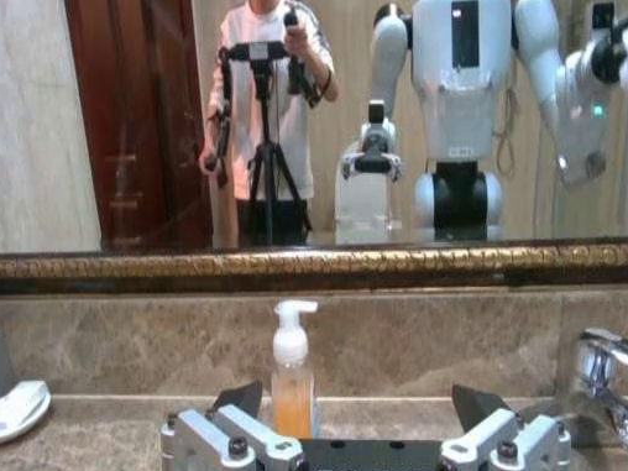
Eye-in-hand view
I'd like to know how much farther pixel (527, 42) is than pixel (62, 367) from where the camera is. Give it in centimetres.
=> roughly 20.8 centimetres
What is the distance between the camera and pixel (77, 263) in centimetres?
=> roughly 57.0 centimetres
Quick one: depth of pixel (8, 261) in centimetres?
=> roughly 59.3 centimetres
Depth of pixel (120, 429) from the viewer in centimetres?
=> roughly 57.1 centimetres
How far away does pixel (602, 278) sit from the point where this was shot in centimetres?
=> roughly 51.7 centimetres
